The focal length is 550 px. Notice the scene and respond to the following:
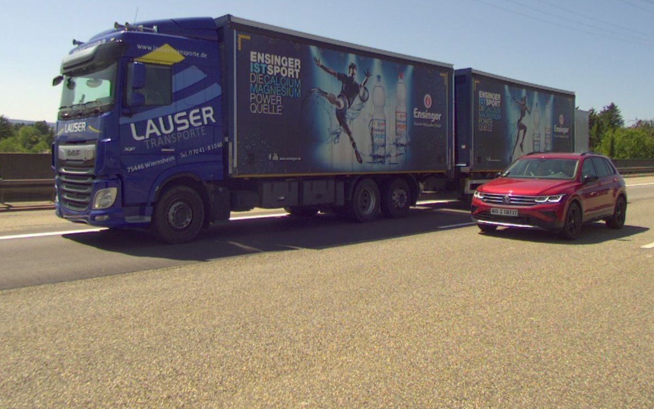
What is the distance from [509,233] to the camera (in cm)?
1144

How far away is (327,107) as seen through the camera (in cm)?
1163

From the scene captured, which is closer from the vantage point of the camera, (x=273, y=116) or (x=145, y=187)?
(x=145, y=187)

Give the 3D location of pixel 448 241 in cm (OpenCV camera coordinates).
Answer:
(214, 61, 1021)

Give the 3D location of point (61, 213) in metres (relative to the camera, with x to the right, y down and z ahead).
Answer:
(-4.72, 0.17, 9.37)

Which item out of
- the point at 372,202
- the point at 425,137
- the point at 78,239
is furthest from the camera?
the point at 425,137

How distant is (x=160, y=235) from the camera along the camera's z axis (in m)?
8.86

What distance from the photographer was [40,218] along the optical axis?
12.1 metres

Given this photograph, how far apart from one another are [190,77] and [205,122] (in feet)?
2.58

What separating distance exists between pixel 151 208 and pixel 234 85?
2.66 m

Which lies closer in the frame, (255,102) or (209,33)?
(209,33)

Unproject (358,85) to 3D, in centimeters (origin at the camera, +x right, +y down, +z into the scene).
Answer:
(70, -255, 1228)

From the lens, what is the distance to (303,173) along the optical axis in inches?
440

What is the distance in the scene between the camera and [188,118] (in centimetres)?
908

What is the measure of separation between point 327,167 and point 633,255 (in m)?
5.52

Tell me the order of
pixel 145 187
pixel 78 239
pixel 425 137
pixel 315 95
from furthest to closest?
pixel 425 137 → pixel 315 95 → pixel 78 239 → pixel 145 187

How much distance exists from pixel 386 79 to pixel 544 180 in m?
4.08

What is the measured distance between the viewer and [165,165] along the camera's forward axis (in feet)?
28.9

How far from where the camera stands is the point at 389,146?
13228 mm

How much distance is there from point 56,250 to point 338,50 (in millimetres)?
6902

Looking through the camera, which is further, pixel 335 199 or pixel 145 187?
pixel 335 199

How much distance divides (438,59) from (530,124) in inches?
218

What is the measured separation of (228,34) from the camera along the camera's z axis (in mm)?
9584
